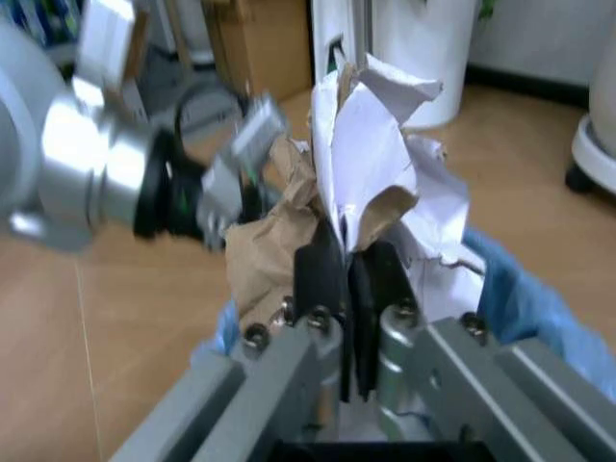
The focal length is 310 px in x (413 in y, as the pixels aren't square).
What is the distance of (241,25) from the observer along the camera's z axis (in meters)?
1.375

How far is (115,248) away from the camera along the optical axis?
0.967 m

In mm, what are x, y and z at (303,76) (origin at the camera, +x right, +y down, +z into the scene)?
(-11, -604, 1604)

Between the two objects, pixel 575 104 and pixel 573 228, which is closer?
pixel 573 228

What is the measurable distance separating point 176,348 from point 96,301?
0.999 ft

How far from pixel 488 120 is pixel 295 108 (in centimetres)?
82.3

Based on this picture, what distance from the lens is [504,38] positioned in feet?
4.237

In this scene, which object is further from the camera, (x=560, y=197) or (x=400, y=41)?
(x=400, y=41)

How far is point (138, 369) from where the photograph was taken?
671mm

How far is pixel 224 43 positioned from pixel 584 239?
1545 millimetres

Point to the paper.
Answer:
(372, 163)

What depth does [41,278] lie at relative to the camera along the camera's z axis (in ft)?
3.029

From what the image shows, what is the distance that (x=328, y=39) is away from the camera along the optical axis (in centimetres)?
139.8

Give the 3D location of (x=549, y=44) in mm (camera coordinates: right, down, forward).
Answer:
(936, -541, 1183)

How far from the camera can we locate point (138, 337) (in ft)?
2.381

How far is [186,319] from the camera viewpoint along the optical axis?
2.441ft

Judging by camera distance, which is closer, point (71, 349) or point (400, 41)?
point (71, 349)

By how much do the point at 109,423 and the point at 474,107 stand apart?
143.4cm
